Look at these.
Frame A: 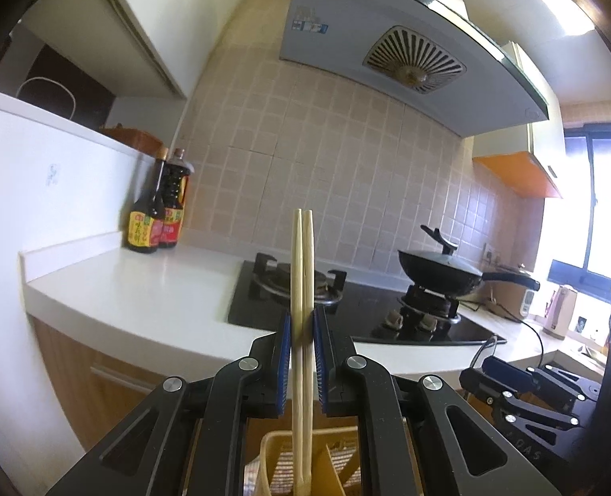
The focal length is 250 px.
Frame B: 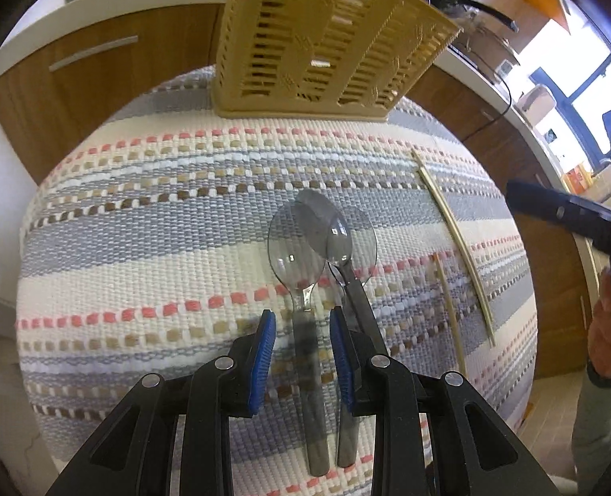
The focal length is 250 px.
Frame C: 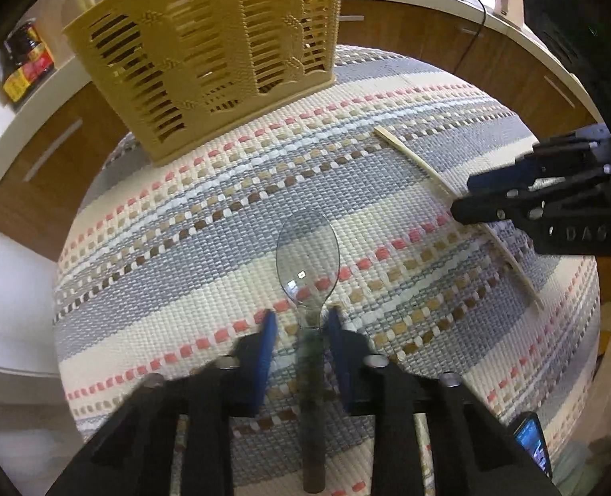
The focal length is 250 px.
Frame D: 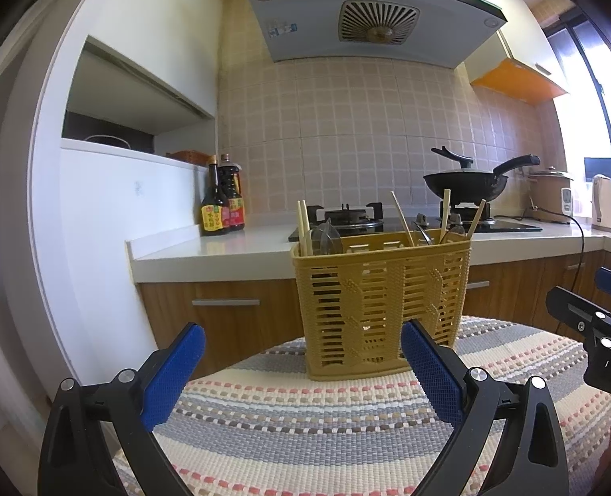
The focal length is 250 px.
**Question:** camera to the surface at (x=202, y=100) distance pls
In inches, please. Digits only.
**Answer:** 30.9

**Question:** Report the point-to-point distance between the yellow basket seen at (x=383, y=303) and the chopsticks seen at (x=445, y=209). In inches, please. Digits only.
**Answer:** 5.8

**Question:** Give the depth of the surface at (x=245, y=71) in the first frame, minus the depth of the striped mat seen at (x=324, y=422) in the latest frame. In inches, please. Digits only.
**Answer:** 21.0

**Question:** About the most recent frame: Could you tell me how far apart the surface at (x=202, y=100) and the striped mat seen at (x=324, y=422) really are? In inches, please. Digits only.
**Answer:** 41.2

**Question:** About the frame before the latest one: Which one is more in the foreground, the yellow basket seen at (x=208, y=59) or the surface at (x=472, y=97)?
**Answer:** yellow basket seen at (x=208, y=59)

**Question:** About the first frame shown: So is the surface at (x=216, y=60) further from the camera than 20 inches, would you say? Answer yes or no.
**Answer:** yes

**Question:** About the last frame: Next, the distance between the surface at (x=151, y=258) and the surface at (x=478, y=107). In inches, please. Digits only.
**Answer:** 57.2

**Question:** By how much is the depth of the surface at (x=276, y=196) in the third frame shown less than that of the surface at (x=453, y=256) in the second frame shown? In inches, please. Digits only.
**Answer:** 1.8

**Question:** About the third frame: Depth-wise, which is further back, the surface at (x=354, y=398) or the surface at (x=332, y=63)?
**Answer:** surface at (x=332, y=63)

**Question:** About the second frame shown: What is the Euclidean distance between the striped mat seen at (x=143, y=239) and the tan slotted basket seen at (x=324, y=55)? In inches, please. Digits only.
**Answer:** 6.8

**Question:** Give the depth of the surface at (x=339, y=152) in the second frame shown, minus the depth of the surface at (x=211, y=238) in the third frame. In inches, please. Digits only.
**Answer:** 1.9

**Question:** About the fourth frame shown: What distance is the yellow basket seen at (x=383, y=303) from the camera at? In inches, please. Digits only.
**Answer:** 8.7

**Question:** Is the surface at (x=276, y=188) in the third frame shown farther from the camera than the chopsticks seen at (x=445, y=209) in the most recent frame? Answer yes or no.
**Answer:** no

